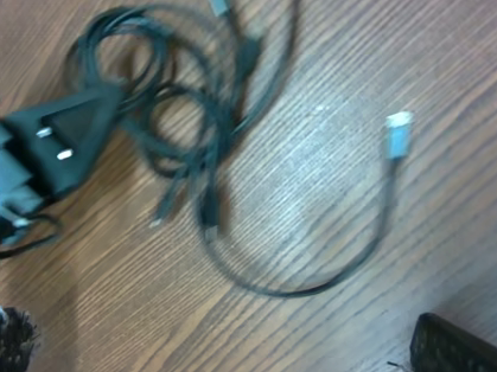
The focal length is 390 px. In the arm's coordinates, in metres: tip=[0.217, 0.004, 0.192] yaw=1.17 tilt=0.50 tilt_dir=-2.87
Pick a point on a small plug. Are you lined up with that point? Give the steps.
Small plug: at (400, 120)
Spot straight below the gripper: (316, 226)
Gap right in the image ≈ 0.055 m
Gap up in the image ≈ 0.077 m
Image right, in the arm's axes = (cos(yaw), sin(yaw)) = (cos(1.17), sin(1.17)) = (0.390, 0.921)
Image up, in the arm's axes = (-sin(yaw), cos(yaw)) = (-0.921, 0.390)
Move = gap right × image right + gap up × image up = 0.055 × (0.390, 0.921) + 0.077 × (-0.921, 0.390) = (-0.049, 0.081) m
Goal = tip + move = (0.217, 0.004) + (-0.049, 0.081) = (0.168, 0.085) m
Distance to move = √((-0.049)² + 0.081²) = 0.095 m
Lined up (within 0.02 m)? 0.095 ≥ 0.02, so no
